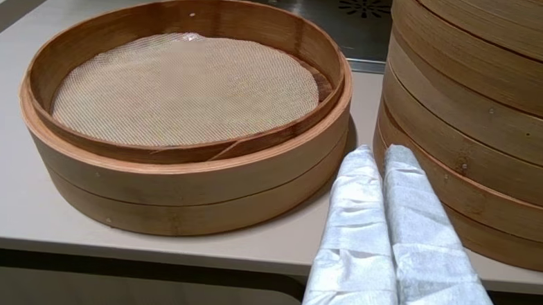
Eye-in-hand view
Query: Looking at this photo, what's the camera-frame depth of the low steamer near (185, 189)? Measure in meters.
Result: The depth is 0.31 m.
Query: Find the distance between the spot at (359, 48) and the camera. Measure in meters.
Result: 0.57 m.
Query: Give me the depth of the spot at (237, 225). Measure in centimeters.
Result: Depth: 33 cm.
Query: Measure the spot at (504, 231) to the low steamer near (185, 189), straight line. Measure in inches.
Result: My estimate is 9 in.
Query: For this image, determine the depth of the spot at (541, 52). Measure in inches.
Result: I'd say 8 in.
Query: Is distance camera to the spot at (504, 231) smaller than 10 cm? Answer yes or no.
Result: no
